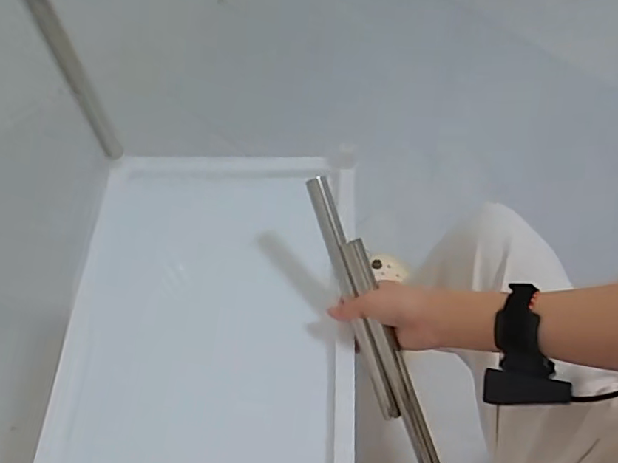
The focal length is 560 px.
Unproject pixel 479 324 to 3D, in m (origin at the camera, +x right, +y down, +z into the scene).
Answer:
(0.147, 0.081, 0.463)

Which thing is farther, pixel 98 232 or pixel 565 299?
pixel 98 232

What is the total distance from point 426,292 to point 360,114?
40.29 inches

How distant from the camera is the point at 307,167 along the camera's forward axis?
2.289 feet

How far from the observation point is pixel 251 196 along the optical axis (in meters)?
0.693

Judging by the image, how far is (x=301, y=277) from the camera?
638mm

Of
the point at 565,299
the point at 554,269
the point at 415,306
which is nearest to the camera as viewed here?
the point at 565,299

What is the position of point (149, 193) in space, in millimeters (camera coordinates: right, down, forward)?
(-185, -41, 683)

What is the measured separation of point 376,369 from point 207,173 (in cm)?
32.0

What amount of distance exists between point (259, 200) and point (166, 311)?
0.171m

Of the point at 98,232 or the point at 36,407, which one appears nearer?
the point at 98,232

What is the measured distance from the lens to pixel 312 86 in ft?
4.588

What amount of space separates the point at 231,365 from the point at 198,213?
0.186m

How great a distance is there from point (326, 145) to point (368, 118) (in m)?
0.157

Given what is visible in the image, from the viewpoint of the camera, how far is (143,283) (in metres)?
0.648

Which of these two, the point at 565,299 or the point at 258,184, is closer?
the point at 565,299

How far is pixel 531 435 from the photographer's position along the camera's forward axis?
0.482 metres

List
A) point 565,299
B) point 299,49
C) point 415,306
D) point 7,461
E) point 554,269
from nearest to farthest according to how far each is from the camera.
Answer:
point 565,299 → point 415,306 → point 554,269 → point 7,461 → point 299,49

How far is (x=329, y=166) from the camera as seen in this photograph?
2.261ft

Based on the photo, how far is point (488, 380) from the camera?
45.6 cm

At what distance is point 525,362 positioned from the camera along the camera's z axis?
45.3 centimetres

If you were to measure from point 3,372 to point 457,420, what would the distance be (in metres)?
0.837

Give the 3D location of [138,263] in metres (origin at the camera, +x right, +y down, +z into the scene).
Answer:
(-0.191, 0.040, 0.649)
